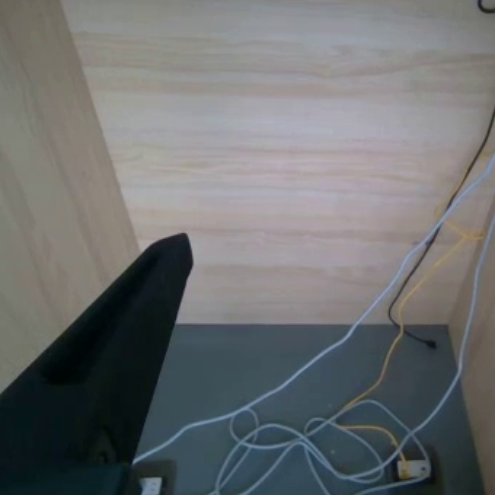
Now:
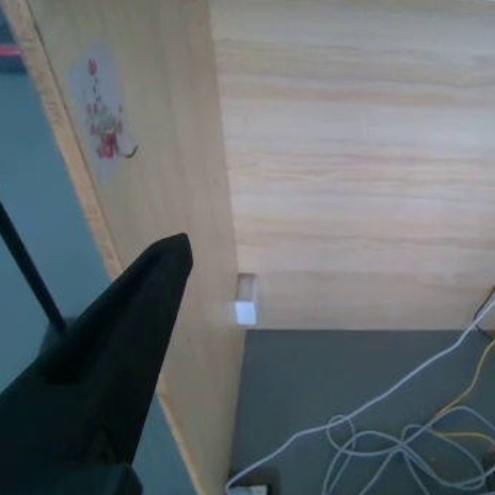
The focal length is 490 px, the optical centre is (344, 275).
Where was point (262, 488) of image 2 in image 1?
[157, 480]
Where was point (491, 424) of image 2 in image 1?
[396, 417]
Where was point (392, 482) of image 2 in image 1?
[288, 475]
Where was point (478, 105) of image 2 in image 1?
[347, 96]
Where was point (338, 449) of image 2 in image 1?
[238, 441]
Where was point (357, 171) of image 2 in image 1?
[240, 162]
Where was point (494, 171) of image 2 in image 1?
[378, 162]
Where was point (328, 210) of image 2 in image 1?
[220, 202]
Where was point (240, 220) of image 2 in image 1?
[135, 212]
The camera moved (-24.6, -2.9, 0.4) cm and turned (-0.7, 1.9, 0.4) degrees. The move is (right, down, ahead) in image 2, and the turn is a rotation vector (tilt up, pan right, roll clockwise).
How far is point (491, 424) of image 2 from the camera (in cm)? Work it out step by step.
Same point in image 1: (396, 417)
Lens distortion: small
Corrected for the turn = (396, 417) rotated by (0.7, -1.9, -0.4) degrees = (380, 410)
Parallax in x = 380 − 491 = -111 px
Pixels from centre = 380 − 344 = 36 px
Depth = (focal length × move right − pixels from centre × move ahead) / parallax = (490 × (-24.6) − 36 × 0.4) / (-111) = (-12054 − 14.4) / (-111) = -12068.4 / (-111) = 108.7 cm
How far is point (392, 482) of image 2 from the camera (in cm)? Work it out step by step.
Same point in image 1: (288, 475)
Lens distortion: small
Corrected for the turn = (288, 475) rotated by (0.7, -1.9, -0.4) degrees = (273, 469)
Parallax in x = 273 − 392 = -119 px
Pixels from centre = 273 − 344 = -71 px
Depth = (focal length × move right − pixels from centre × move ahead) / parallax = (490 × (-24.6) − (-71) × 0.4) / (-119) = (-12054 − (-28.4)) / (-119) = -12025.6 / (-119) = 101.1 cm
